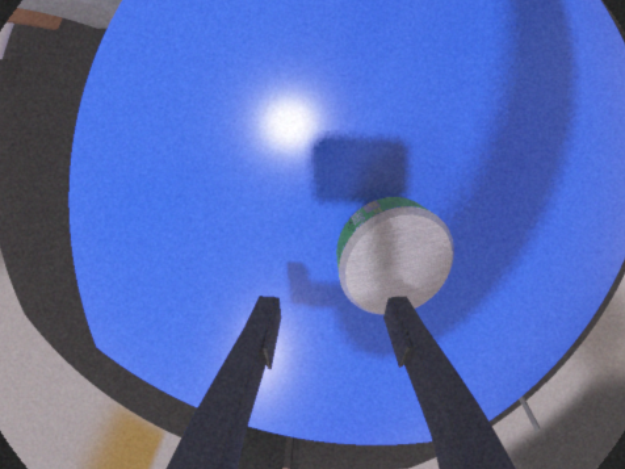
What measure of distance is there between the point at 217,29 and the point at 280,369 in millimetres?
341

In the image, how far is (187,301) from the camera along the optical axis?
0.21 metres

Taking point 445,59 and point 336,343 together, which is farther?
point 336,343

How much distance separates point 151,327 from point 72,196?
0.19 m

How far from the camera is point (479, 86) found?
0.12 m

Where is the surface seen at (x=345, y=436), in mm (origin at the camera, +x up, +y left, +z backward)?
(-410, -68, -338)

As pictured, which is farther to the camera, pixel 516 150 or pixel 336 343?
pixel 336 343

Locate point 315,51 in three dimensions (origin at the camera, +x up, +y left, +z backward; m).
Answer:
(0.125, -0.002, -0.123)

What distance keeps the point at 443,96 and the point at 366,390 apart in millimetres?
339

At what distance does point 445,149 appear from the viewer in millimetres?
145

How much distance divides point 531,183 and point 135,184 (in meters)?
0.37

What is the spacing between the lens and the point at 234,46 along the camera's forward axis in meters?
0.12

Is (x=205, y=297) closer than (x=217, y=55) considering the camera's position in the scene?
No

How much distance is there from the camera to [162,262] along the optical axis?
0.19m

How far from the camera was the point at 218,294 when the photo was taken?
200mm

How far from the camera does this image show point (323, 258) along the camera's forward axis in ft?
0.59

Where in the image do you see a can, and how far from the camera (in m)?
(393, 254), 0.140 m

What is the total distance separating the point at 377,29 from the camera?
0.373 ft
